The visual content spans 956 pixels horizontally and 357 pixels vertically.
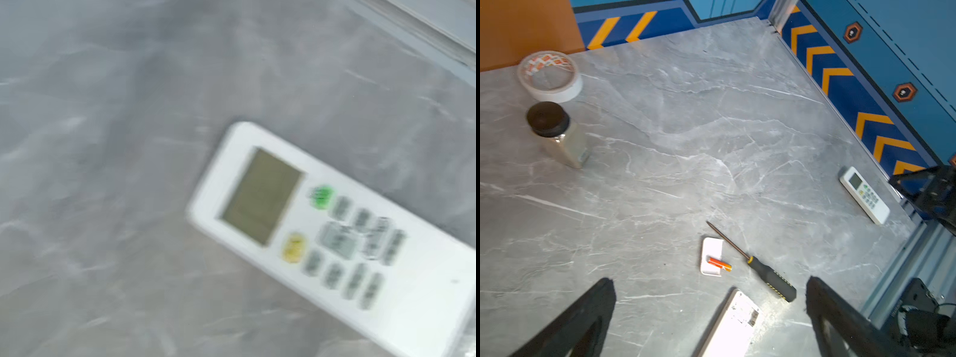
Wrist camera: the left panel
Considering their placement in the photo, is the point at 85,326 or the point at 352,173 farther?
the point at 85,326

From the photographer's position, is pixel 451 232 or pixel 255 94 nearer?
pixel 451 232

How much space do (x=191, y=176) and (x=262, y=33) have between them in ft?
0.27

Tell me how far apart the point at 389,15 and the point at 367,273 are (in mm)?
127

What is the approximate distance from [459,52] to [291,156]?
10.5 centimetres

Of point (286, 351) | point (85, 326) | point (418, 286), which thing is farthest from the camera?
point (85, 326)

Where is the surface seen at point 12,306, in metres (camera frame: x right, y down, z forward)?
(-0.122, 0.065, 0.238)

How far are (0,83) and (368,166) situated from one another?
0.22m

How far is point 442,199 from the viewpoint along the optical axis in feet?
0.63

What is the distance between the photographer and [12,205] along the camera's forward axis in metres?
0.24

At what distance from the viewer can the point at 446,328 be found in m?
0.17

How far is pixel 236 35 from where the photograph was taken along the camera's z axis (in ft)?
0.74

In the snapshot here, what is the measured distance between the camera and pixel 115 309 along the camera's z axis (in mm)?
225

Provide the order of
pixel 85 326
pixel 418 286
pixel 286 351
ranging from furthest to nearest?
pixel 85 326
pixel 286 351
pixel 418 286

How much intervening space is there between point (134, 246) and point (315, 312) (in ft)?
0.33

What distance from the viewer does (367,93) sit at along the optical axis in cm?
20.5

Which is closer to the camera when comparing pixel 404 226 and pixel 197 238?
pixel 404 226

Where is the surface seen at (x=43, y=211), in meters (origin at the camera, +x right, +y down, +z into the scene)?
(-0.108, 0.017, 0.240)

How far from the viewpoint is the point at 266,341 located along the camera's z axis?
0.674 ft

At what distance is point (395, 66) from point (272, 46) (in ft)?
0.22

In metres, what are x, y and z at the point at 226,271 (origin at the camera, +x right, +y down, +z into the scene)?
(-0.005, 0.044, 0.213)

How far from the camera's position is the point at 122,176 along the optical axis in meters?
0.23

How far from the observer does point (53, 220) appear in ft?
0.78
